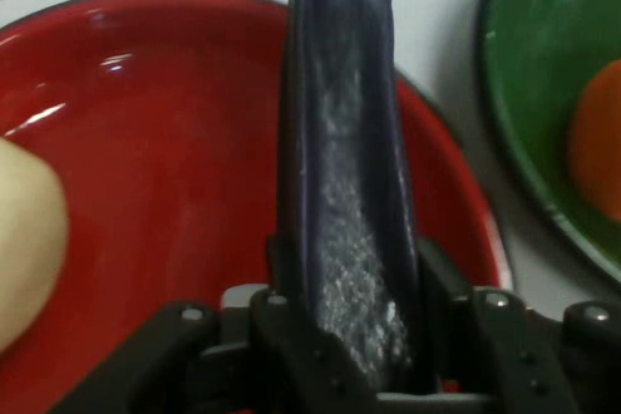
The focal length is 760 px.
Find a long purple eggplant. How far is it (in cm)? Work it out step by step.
Location: (345, 142)
Endpoints: (280, 120), (397, 112)
Span in pixels = sqrt((397 - 280)^2 + (120 - 112)^2) = 117 px
Actual span ≈ 3.0 cm
Distance from the camera = focal length * actual span / span in pixels = 760 * 3.0 / 117 = 19.5 cm
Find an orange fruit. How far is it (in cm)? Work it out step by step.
Location: (601, 142)
Endpoints: (597, 74), (597, 208)
Span in pixels = 208 - 74 = 134 px
Actual span ≈ 4.8 cm
Distance from the camera = focal length * actual span / span in pixels = 760 * 4.8 / 134 = 27.2 cm
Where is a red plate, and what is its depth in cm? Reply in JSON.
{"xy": [164, 154], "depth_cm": 30.9}
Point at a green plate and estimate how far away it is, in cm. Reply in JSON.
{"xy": [540, 53], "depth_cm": 30.5}
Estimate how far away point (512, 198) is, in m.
0.284
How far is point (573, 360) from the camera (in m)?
0.139
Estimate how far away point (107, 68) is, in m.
0.317
